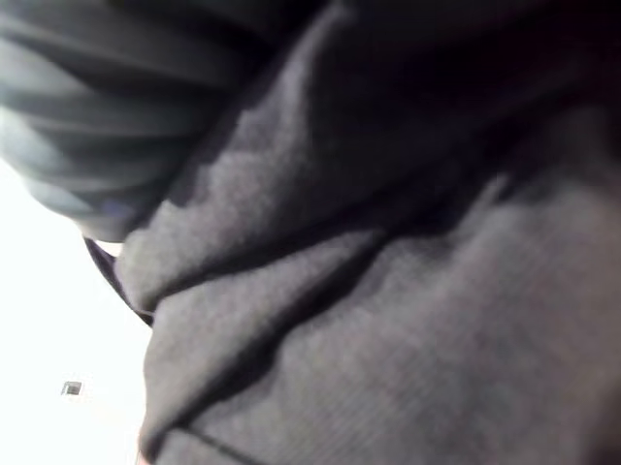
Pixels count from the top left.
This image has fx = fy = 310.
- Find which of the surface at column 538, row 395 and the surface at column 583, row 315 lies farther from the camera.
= surface at column 583, row 315
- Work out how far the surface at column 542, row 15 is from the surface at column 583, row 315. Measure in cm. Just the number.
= 6.1
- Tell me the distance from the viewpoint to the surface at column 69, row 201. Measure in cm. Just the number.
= 6.6
